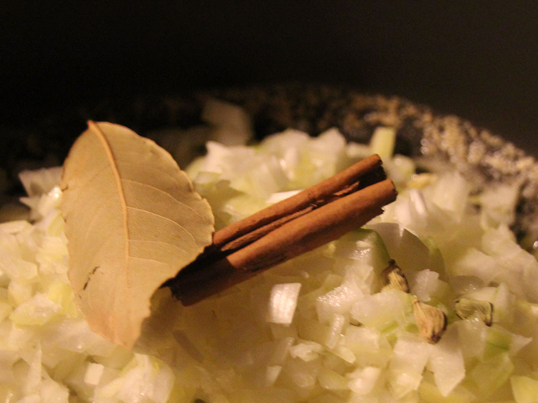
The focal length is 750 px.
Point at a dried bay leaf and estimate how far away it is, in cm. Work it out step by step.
Location: (126, 227)
Edges: (126, 346), (128, 129)
Apparent span = √((128 − 126)² + (346 − 129)²) = 217 px
Real span ≈ 5.5 cm
Distance = focal length × real span / apparent span = 750 × 5.5 / 217 = 19.0 cm
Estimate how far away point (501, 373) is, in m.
0.189
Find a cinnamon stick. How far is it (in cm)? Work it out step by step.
Location: (286, 229)
Edges: (172, 290), (389, 180)
Apparent span = √((389 − 172)² + (290 − 180)²) = 243 px
Real span ≈ 6.4 cm
Distance = focal length × real span / apparent span = 750 × 6.4 / 243 = 19.8 cm
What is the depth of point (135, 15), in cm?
27.3
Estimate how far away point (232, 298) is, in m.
0.202
